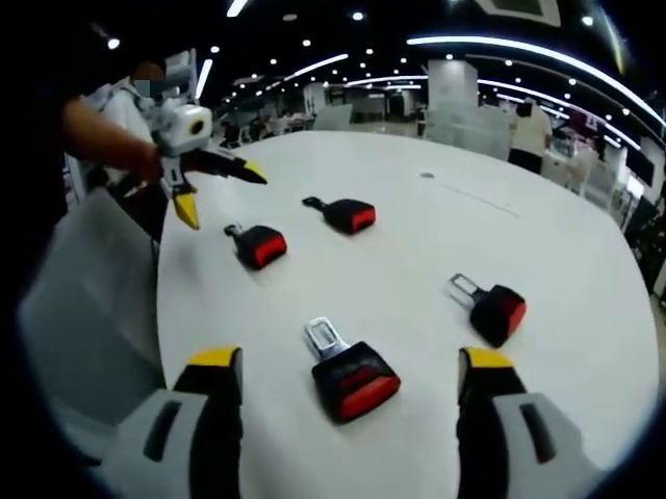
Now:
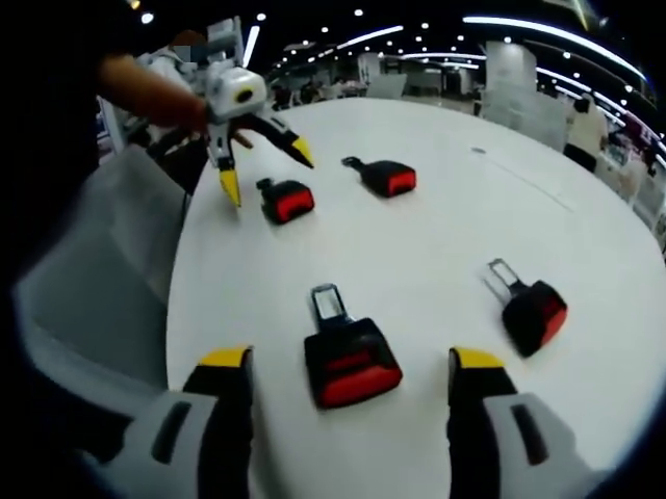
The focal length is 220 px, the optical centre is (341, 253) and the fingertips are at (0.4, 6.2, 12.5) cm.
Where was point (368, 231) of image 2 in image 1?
[340, 266]
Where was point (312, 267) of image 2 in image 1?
[297, 306]
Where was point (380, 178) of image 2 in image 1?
[343, 216]
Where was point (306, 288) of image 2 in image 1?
[297, 326]
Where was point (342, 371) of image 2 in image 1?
[351, 387]
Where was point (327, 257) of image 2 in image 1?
[308, 295]
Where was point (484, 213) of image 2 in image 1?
[439, 235]
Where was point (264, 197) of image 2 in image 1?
[237, 244]
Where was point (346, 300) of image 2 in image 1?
[335, 331]
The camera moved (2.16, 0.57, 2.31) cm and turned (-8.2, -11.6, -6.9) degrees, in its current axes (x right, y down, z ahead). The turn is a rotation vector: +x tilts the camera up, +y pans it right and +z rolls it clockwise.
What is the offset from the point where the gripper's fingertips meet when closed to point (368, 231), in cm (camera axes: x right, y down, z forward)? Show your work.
Same point in image 1: (340, 266)
Lens distortion: small
Corrected for the turn = (340, 266) rotated by (8.2, 11.6, 6.9) degrees = (385, 237)
Shift in x = 385 - 368 = 17 px
Pixels from centre = 385 - 341 = 44 px
Depth = (focal length * move right - pixels from centre * move ahead) / shift = (220 * 2.16 - 44 * 2.31) / 17 = (475.2 - 101.64) / 17 = 373.56 / 17 = 22.0 cm
Right of the camera ~ 2.8 cm
Down from the camera ~ -2.3 cm
From the fingertips = (right, down, depth) - fingertips = (2.8, -2.3, 22.0) - (0.4, 6.2, 12.5) = (2.4, -8.5, 9.5) cm
Would closing now pinch that exact spot? no
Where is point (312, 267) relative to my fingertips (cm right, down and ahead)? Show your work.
Same point in image 1: (297, 306)
Lens distortion: too large to triangulate
Estimated depth ~ 19.7 cm
Right of the camera = (x - centre x) * depth / focal length = (312 - 341) * 19.7 / 220 = -2.6 cm
Down from the camera = (y - centre y) * depth / focal length = (267 - 253) * 19.7 / 220 = 1.3 cm
From the fingertips = (right, down, depth) - fingertips = (-2.6, 1.3, 19.7) - (0.4, 6.2, 12.5) = (-3.0, -4.9, 7.2) cm
Would closing now pinch that exact spot? no
